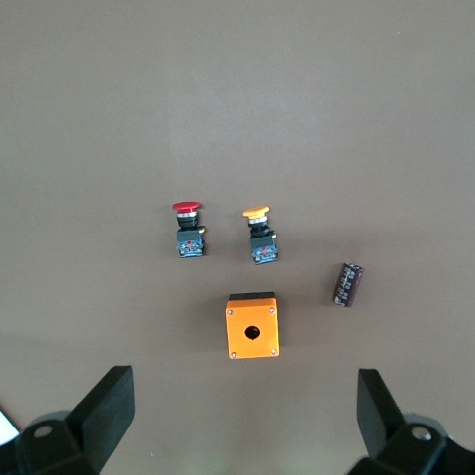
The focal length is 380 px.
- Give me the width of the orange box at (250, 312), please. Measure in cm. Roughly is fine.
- 7 cm or so.
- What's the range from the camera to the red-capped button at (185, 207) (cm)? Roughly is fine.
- It's about 54 cm away.
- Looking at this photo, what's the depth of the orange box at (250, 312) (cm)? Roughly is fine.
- The orange box at (250, 312) sits about 53 cm away.
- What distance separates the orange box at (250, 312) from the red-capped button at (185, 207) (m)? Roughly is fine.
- Somewhere around 0.17 m.
